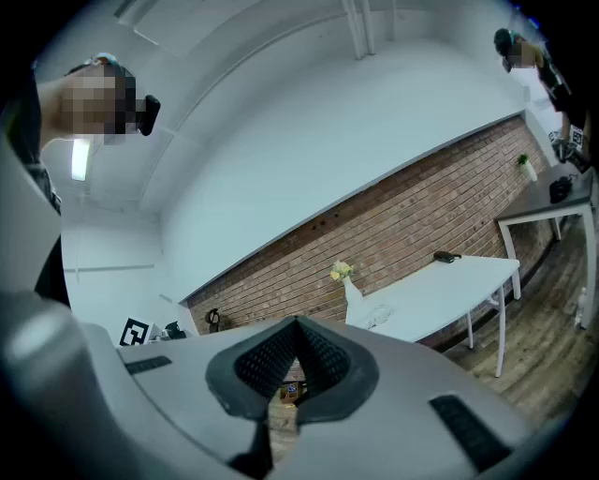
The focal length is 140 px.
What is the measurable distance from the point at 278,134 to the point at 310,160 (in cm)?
44.7

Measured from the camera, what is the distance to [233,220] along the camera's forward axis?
3.917 feet

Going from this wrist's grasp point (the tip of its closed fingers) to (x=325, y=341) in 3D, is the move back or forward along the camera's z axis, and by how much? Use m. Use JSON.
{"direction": "back", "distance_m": 0.031}

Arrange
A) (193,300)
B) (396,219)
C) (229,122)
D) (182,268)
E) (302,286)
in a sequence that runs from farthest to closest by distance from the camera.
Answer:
(193,300), (182,268), (229,122), (302,286), (396,219)

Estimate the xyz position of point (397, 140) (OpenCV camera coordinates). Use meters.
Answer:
(0.655, -0.691, 0.723)

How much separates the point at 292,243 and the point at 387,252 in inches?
27.59

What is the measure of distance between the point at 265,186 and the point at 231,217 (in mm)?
428

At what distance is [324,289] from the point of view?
1.02 metres

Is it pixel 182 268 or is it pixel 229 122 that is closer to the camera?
pixel 229 122

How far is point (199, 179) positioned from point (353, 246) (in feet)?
6.05

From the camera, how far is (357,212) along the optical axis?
3.123 feet

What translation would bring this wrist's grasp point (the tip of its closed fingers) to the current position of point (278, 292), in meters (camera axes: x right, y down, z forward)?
(-0.181, 0.370, 1.055)

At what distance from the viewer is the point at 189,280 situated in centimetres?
147.1

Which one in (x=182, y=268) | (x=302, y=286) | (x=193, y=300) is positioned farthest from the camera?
(x=193, y=300)

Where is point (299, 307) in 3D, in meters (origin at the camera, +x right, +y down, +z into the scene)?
(-0.012, 0.533, 1.090)

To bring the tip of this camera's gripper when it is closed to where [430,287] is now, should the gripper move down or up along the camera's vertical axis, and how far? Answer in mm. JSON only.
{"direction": "down", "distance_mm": 165}

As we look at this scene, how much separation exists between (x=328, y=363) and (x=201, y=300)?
7.001 feet

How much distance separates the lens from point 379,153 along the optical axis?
2.536 ft

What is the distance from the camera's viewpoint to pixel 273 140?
1.07 meters

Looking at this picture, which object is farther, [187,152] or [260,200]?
[187,152]

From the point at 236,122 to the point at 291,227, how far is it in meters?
1.45

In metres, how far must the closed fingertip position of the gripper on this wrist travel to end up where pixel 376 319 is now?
0.59

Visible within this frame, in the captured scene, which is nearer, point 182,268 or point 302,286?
point 302,286

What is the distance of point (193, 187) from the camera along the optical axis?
1.48 metres

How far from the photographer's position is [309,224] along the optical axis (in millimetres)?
1078

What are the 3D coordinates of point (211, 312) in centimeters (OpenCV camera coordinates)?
(-93.4, 74.2, 126.4)

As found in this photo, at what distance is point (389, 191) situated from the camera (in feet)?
2.84
